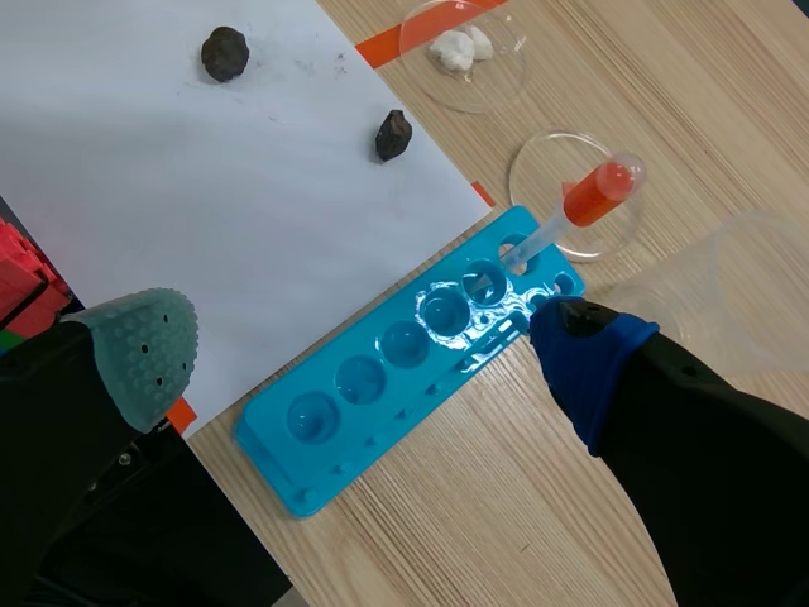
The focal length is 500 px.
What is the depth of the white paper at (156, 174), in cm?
28.9
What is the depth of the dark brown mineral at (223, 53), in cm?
28.1
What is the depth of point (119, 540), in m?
0.236
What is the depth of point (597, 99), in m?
0.356
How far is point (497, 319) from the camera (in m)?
0.232
